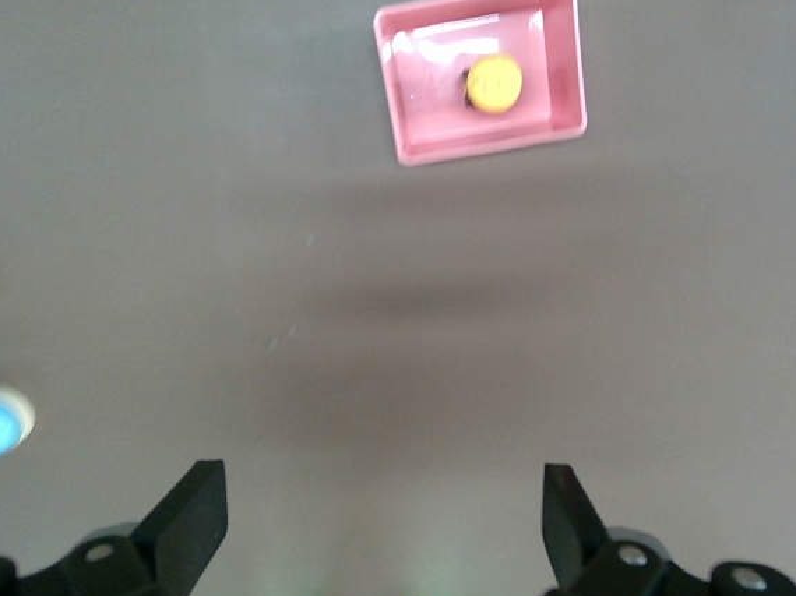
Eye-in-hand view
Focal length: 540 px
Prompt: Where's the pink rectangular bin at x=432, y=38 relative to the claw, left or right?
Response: right

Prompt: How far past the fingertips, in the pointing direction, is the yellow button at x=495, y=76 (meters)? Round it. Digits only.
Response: 0.24

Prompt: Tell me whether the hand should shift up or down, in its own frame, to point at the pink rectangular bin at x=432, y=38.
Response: up

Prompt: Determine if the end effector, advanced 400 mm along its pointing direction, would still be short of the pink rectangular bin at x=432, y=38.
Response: No.

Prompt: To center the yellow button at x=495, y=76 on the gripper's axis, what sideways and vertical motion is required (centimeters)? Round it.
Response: right: 6 and up: 18

